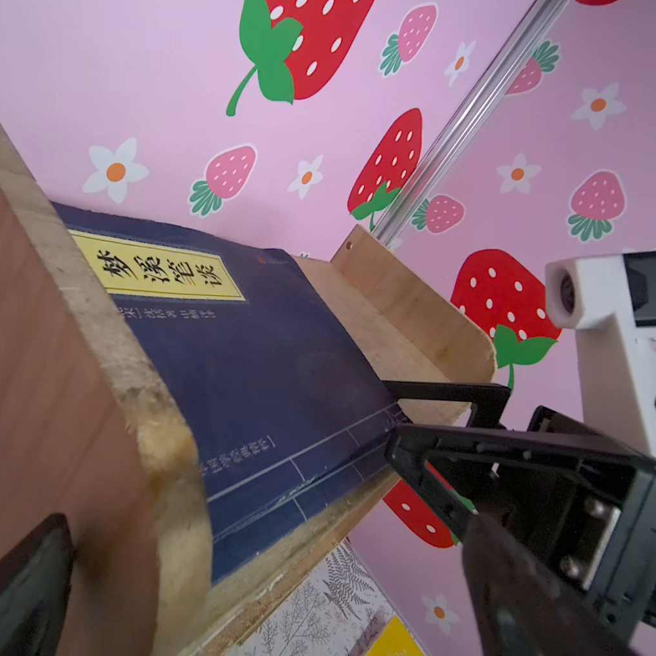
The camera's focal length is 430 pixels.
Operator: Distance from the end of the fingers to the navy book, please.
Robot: Looks like 4.3 inches.
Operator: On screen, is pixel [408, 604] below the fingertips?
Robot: Yes.
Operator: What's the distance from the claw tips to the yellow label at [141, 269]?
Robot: Distance is 6.0 inches.
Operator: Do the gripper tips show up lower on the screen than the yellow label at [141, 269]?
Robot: Yes.
